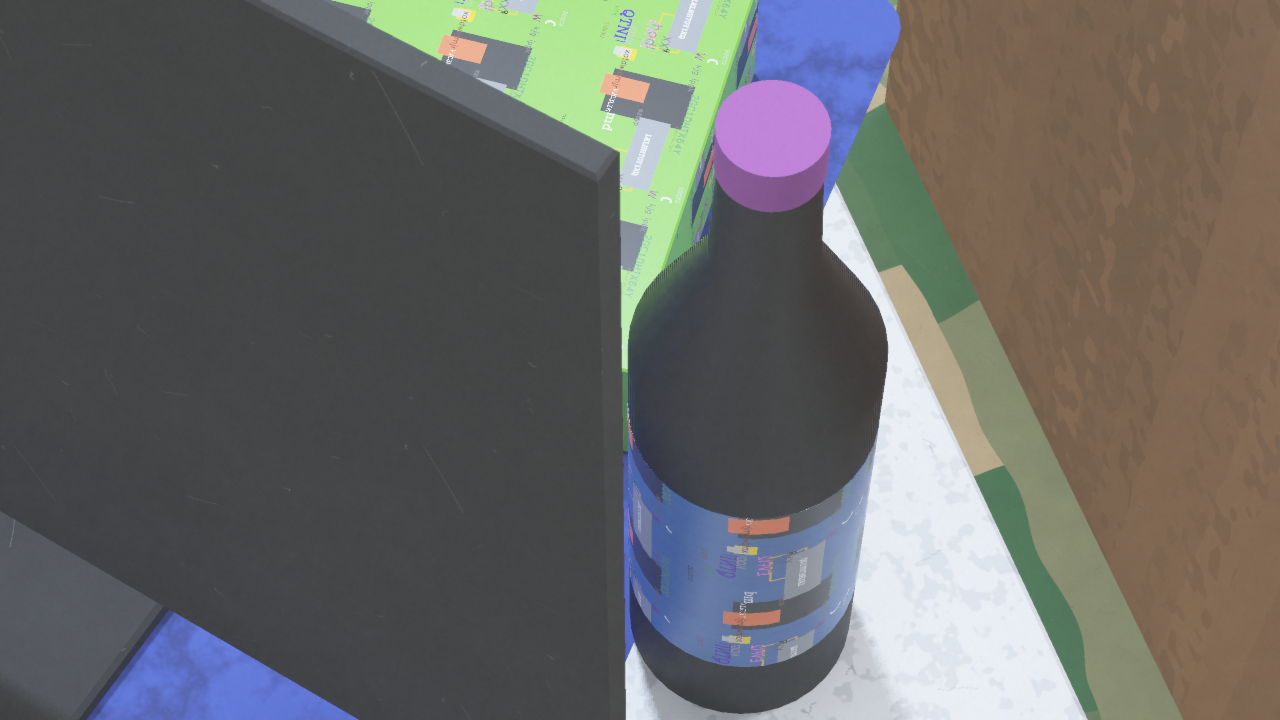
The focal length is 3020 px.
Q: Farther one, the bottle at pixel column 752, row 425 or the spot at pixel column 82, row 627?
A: The spot at pixel column 82, row 627
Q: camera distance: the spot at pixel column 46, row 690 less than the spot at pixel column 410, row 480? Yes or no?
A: No
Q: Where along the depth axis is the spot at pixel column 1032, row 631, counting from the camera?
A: About 1039 mm
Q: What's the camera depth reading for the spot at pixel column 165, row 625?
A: About 1040 mm
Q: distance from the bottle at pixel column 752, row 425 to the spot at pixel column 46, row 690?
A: About 298 mm
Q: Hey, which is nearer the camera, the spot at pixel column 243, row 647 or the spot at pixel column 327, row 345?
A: The spot at pixel column 327, row 345
